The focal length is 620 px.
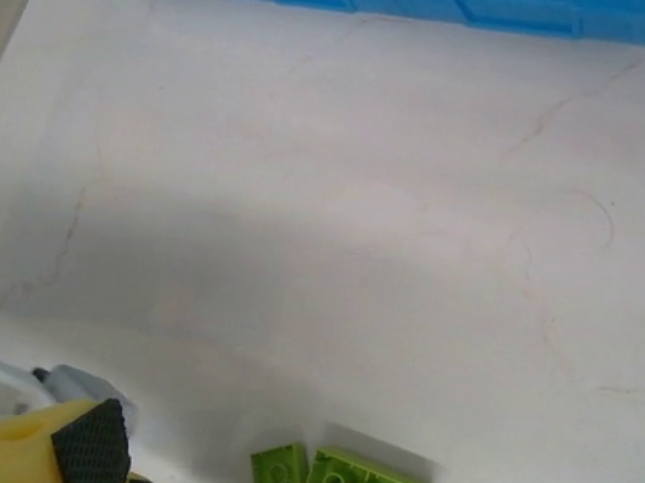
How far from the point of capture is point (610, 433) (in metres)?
0.299

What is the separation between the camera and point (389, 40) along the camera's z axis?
1.383ft

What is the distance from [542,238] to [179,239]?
0.263 meters

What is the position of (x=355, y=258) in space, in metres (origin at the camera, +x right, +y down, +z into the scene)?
(0.022, 0.011, 0.394)

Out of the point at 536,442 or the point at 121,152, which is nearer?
the point at 536,442

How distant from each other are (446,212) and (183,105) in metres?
0.246

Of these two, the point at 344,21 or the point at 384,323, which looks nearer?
the point at 384,323

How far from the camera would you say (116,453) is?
98mm

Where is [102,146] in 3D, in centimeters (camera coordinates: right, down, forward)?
(-18.3, -8.0, 54.0)

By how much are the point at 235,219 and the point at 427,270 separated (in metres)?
0.151

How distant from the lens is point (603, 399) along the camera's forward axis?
30.4 centimetres

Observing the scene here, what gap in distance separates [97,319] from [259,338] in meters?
0.149

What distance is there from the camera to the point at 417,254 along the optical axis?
37.4 cm

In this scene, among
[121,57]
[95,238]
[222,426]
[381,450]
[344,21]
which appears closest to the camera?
[381,450]

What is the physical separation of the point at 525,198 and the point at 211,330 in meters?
0.227

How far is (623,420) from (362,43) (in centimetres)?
29.2

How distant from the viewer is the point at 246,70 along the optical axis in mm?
481

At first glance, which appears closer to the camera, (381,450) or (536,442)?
(536,442)

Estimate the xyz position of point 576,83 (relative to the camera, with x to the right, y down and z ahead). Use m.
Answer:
(0.149, -0.093, 0.348)

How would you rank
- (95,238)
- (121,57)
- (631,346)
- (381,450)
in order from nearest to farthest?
(631,346) → (381,450) → (95,238) → (121,57)

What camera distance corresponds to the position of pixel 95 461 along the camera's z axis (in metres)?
0.092

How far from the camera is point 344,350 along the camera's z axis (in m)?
0.383

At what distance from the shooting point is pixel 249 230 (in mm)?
442
